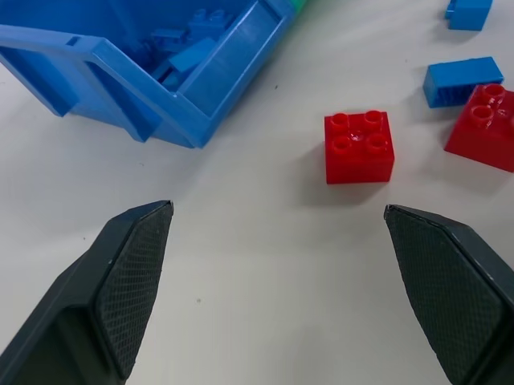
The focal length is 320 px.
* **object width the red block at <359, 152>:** 0.031 m
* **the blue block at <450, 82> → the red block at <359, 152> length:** 0.071 m
